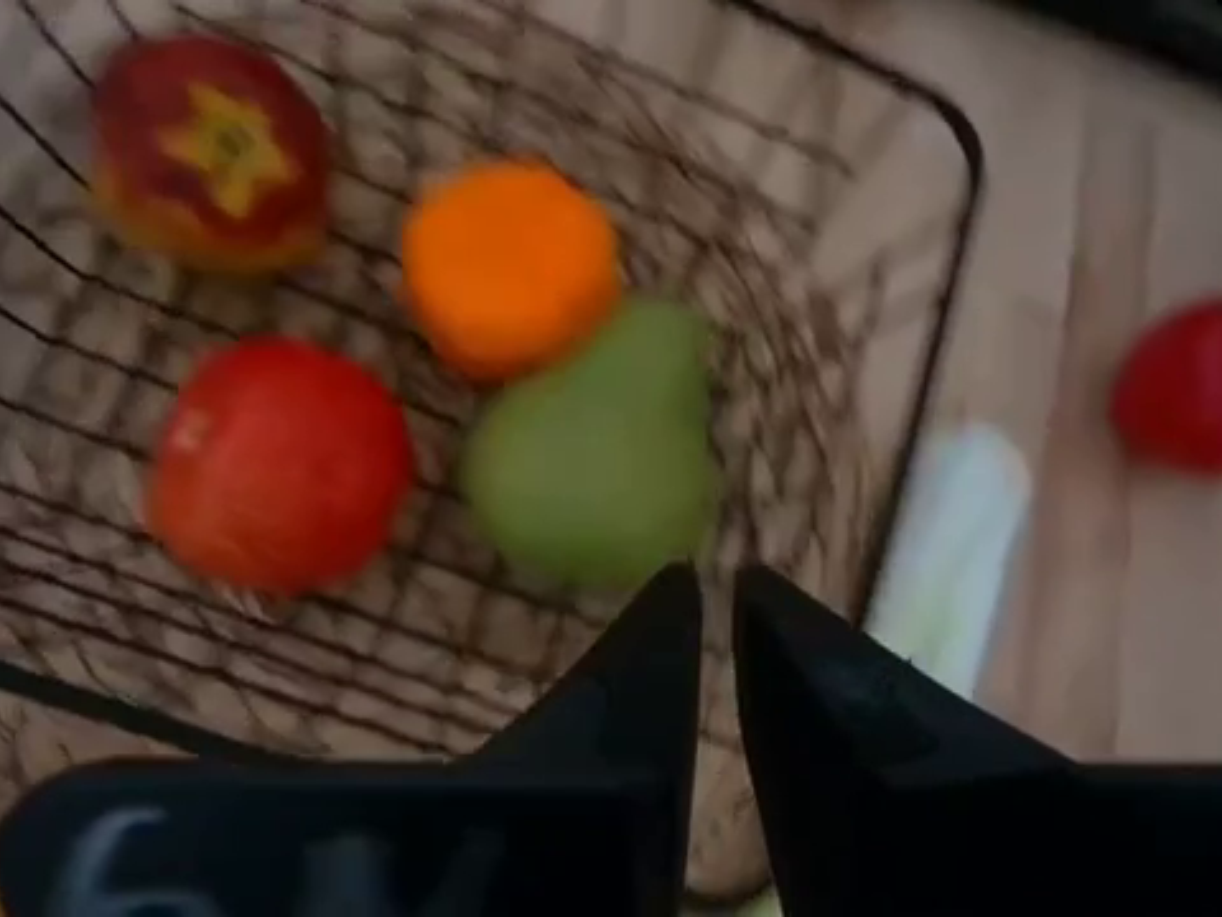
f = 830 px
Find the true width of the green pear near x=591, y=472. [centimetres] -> Approx. 7.4 cm
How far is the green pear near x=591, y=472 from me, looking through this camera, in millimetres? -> Approx. 240 mm
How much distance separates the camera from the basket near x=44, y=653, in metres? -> Approx. 0.262 m
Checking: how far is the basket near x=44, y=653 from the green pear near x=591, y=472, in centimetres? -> Approx. 18.8 cm
